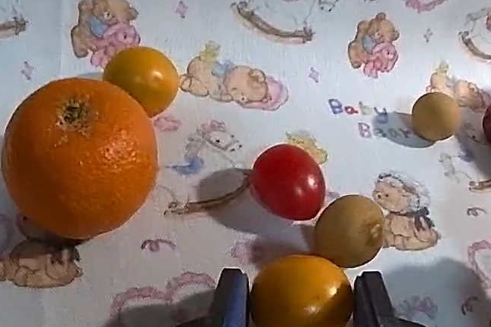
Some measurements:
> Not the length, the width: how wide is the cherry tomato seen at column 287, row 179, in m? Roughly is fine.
0.03
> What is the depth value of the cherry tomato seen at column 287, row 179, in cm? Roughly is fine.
15
